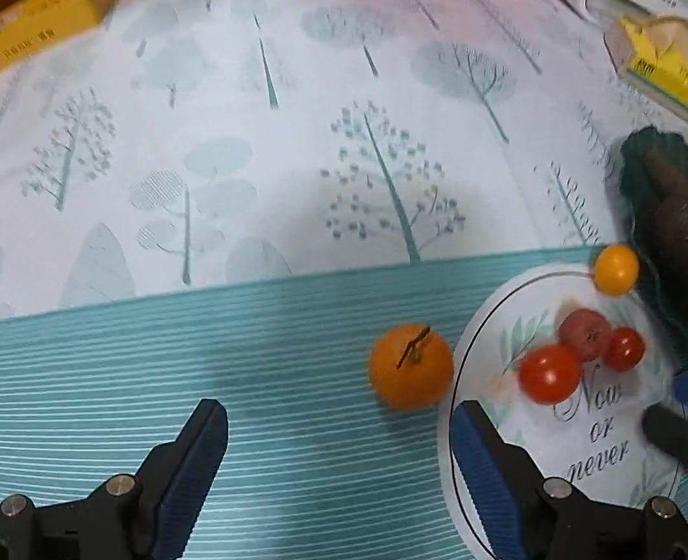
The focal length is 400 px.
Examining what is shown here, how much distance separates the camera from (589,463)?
7.14 inches

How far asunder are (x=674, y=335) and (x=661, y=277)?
50mm

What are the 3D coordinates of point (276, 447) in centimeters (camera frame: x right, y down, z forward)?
(-3.3, 8.0, 17.8)

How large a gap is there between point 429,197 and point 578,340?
12.2cm

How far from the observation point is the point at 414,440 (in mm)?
183

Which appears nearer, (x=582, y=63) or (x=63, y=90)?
(x=63, y=90)

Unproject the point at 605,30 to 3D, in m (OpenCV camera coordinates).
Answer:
(0.365, -0.355, 0.383)

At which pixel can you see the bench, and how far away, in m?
(271,514), 0.165 m

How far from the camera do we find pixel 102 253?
20.9 centimetres

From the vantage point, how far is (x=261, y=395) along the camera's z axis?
187 mm

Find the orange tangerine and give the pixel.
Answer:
(411, 365)

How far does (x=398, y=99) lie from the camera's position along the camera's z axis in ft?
0.89

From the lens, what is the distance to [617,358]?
0.19m

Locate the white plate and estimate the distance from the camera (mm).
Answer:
(595, 488), 175 mm

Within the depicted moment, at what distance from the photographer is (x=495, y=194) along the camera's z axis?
0.24m

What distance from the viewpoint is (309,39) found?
0.30 metres

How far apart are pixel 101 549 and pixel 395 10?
1.419ft

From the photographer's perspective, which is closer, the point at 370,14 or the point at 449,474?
the point at 449,474

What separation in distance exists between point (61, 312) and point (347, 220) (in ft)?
0.59

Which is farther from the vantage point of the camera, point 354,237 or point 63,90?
point 63,90
